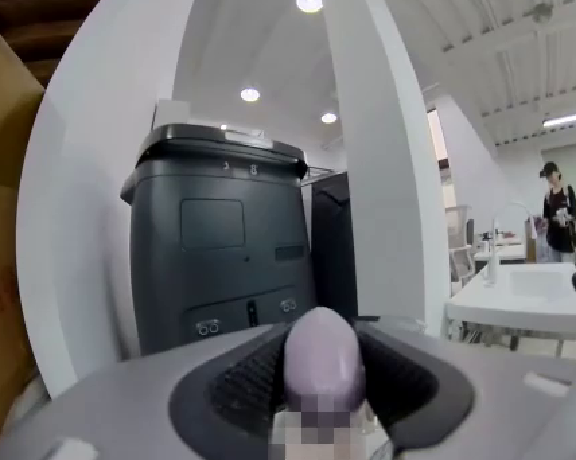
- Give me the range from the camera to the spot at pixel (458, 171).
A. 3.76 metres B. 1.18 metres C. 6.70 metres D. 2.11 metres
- A
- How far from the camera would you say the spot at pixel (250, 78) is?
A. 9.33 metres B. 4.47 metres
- B
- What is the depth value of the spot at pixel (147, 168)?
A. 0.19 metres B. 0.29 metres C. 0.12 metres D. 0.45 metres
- D
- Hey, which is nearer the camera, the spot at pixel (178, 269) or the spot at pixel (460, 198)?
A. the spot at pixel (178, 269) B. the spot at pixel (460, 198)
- A
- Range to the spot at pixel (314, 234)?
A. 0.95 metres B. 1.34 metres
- A
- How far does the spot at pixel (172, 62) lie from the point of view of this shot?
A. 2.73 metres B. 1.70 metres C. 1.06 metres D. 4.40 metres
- B
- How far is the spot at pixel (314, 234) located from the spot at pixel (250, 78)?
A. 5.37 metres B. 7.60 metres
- A
